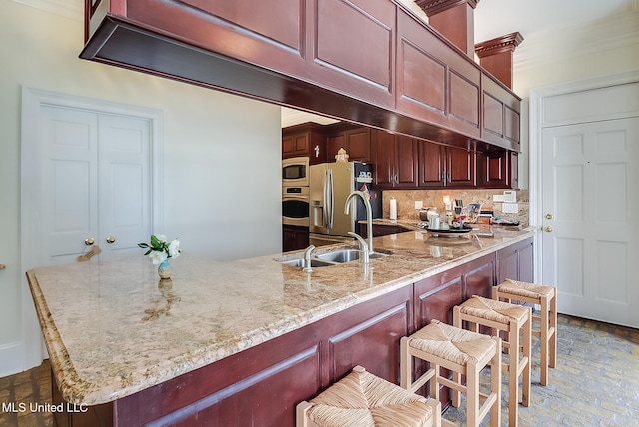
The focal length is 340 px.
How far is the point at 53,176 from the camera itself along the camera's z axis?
8.63 feet

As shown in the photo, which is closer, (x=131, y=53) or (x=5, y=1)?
(x=131, y=53)

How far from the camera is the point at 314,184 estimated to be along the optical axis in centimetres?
487

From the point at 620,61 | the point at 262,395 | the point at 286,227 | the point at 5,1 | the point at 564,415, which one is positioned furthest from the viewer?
the point at 286,227

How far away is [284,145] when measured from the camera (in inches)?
223

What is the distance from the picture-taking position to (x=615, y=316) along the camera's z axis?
128 inches

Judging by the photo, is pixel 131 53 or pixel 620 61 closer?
pixel 131 53

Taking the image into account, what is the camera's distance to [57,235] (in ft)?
8.77

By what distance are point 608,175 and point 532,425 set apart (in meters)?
2.59

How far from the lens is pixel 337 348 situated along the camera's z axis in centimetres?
125

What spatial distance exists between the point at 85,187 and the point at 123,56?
7.24 ft

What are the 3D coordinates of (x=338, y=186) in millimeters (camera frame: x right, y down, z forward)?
(262, -363, 4551)

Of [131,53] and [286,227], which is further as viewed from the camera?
[286,227]

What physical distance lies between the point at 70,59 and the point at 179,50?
238 cm

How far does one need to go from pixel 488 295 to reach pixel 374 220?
2275 millimetres

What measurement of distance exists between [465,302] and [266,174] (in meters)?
2.54

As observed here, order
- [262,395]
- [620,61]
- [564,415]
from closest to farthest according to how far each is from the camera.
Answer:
1. [262,395]
2. [564,415]
3. [620,61]

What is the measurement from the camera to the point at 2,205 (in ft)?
7.91

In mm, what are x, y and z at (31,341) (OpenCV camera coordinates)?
(-2180, 967, 2561)

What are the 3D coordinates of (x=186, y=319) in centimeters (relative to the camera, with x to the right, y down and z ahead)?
(-38, 30, 95)

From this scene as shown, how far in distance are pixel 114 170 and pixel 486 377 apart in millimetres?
3347

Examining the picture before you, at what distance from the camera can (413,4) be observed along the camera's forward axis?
2.81 metres

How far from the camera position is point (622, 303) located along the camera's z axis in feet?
10.6
